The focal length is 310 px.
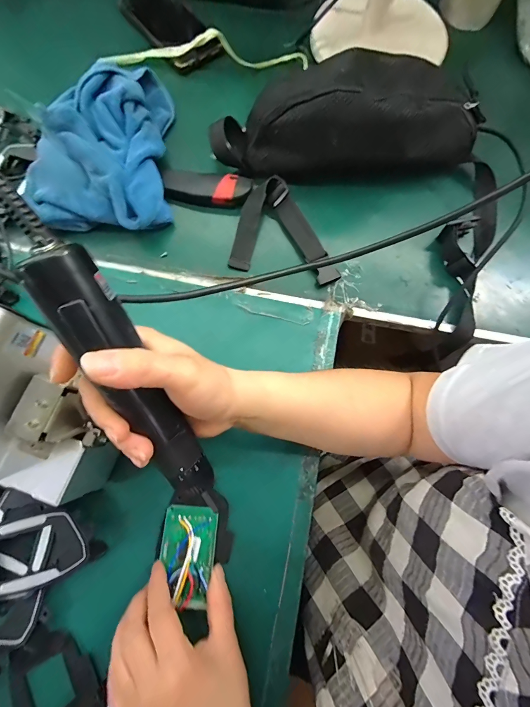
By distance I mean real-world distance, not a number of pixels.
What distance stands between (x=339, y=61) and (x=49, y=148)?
1.193 ft

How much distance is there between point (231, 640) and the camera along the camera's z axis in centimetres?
25.7

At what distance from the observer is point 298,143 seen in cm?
36.4

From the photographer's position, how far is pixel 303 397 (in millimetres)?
259

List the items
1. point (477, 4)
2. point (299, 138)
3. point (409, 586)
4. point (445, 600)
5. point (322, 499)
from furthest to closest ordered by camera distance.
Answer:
1. point (477, 4)
2. point (322, 499)
3. point (299, 138)
4. point (409, 586)
5. point (445, 600)

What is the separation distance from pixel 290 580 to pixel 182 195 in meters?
0.443

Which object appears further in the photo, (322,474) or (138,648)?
(322,474)

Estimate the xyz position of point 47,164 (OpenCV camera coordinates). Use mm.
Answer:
(-246, -213, 348)

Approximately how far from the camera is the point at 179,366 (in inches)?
7.25

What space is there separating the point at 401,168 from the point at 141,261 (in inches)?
13.47

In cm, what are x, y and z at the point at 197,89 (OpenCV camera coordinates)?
(-9.7, -37.9, 44.2)

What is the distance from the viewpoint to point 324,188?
0.407 m

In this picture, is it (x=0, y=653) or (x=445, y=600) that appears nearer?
(x=445, y=600)

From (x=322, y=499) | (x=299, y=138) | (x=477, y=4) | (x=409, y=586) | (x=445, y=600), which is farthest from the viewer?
(x=477, y=4)

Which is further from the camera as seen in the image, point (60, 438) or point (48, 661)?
point (48, 661)

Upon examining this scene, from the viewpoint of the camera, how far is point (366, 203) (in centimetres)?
42.1

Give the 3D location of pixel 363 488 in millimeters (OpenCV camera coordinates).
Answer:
(130, 178, 406)

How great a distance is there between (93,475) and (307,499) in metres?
0.211

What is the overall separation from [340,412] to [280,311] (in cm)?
14.4

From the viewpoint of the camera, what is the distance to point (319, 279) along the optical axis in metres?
0.363

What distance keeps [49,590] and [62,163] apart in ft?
1.430

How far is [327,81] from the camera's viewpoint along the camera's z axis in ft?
1.216

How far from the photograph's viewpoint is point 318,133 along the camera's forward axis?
355 millimetres
